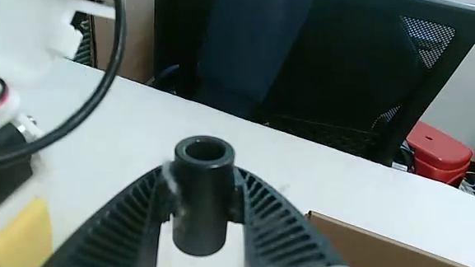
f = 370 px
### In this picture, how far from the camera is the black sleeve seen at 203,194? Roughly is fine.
12 centimeters

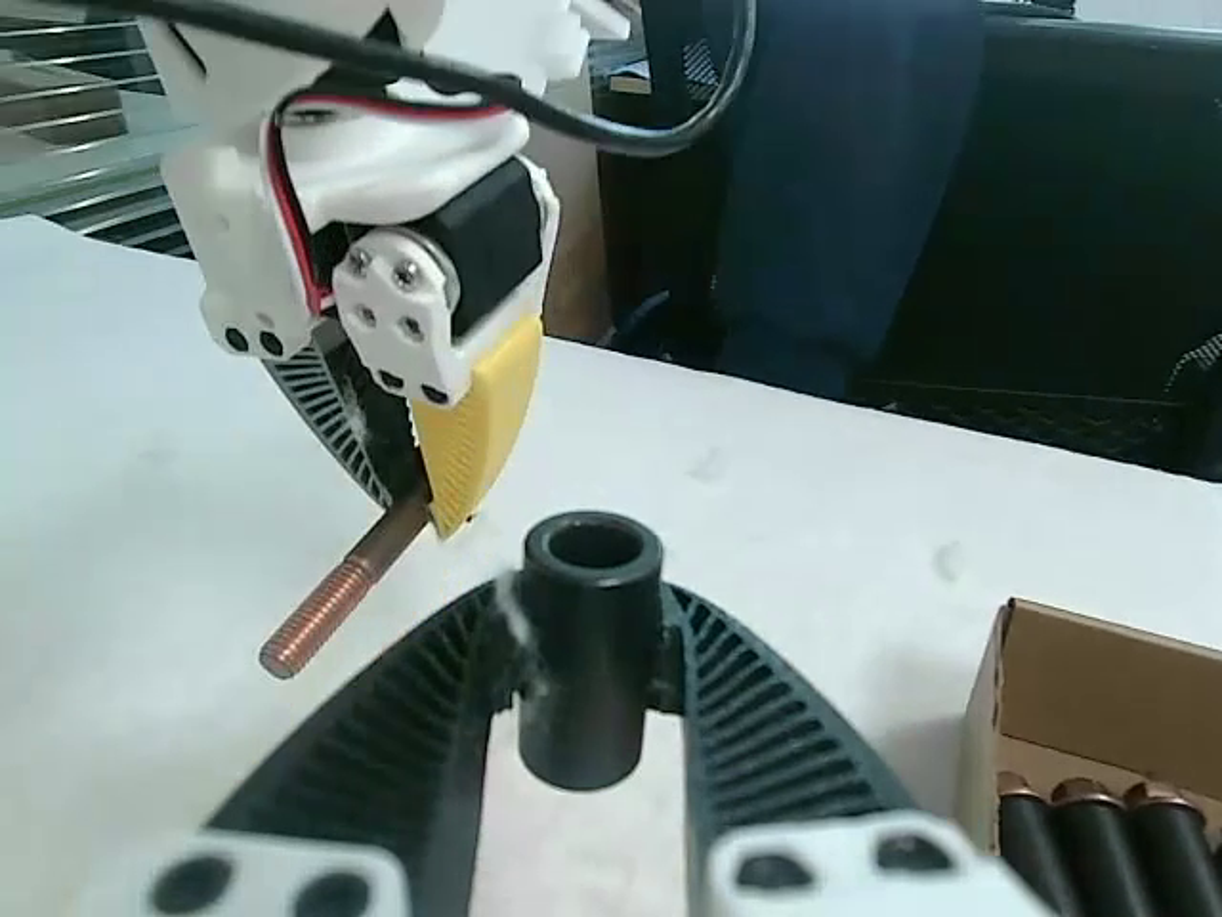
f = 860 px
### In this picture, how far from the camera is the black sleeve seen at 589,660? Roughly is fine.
12 centimeters

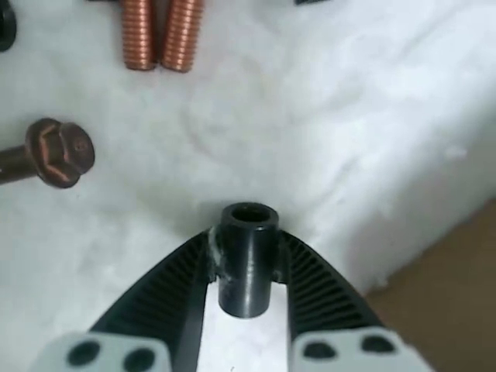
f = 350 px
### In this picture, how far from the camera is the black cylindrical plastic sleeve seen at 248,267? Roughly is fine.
12 centimeters

